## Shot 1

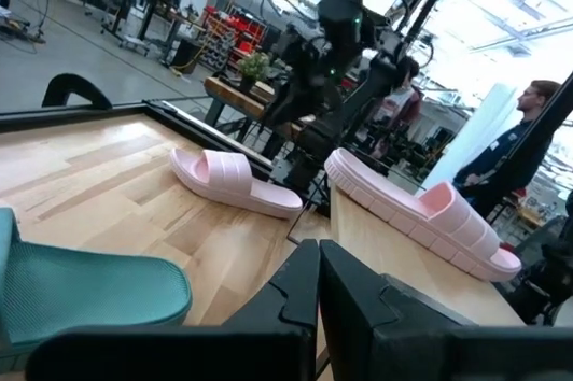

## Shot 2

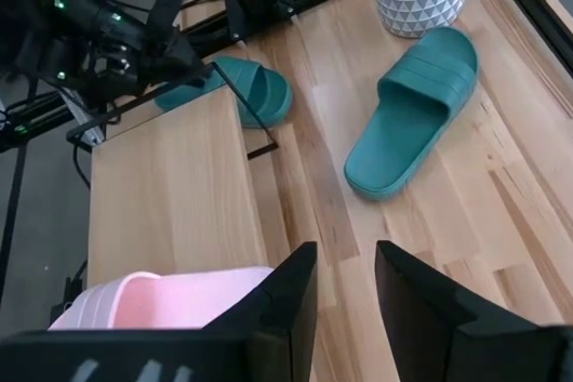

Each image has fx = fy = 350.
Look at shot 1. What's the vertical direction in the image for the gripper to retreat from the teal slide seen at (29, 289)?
up
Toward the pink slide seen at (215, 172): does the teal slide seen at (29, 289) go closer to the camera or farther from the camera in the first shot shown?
farther
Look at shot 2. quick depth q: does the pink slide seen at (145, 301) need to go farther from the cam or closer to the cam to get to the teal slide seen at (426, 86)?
farther
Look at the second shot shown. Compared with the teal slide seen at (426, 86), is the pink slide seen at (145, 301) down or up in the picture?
down
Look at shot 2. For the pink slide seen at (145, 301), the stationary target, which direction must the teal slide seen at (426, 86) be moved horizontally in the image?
left
